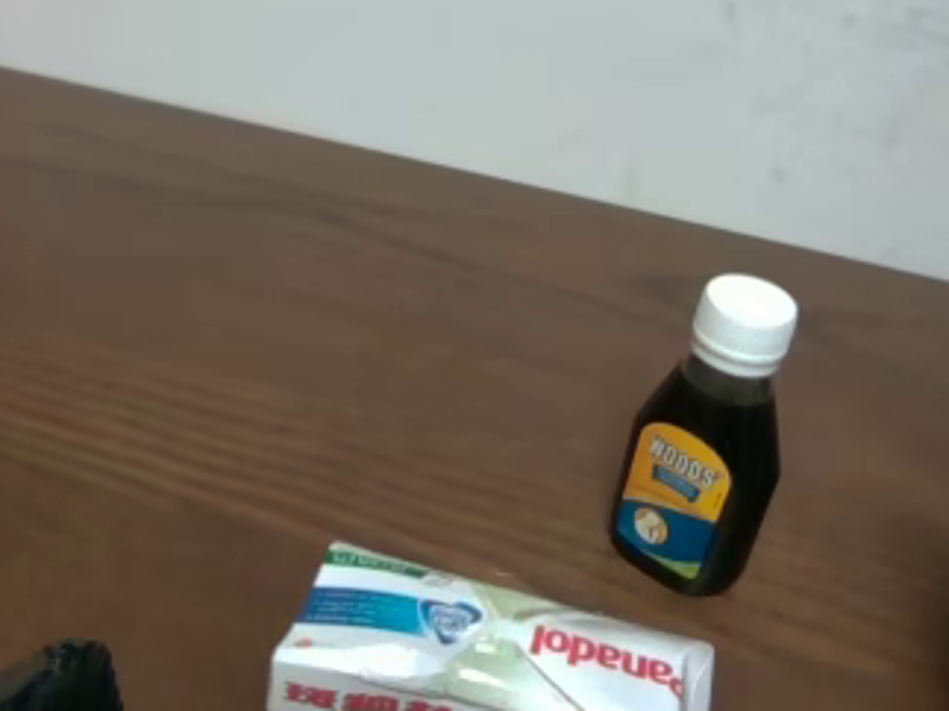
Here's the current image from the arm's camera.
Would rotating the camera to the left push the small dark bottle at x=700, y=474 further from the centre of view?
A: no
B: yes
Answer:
B
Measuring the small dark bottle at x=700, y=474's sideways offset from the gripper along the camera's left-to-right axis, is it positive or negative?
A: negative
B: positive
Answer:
B
